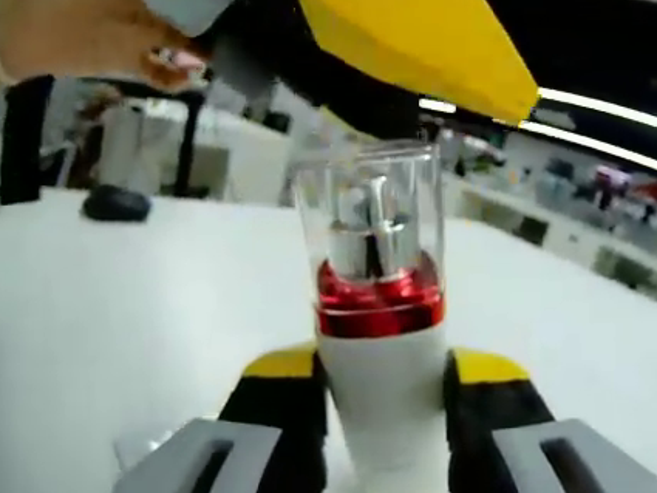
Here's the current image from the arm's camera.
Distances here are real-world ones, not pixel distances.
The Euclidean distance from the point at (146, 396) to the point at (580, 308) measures 592 mm.
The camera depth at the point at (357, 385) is 90 mm.
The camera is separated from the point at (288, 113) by 4218 mm.
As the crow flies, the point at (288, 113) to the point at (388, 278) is 4549 mm.
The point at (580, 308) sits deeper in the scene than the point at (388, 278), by 348 mm.
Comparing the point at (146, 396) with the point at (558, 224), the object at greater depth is the point at (558, 224).
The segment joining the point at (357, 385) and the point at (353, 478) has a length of 101 mm.
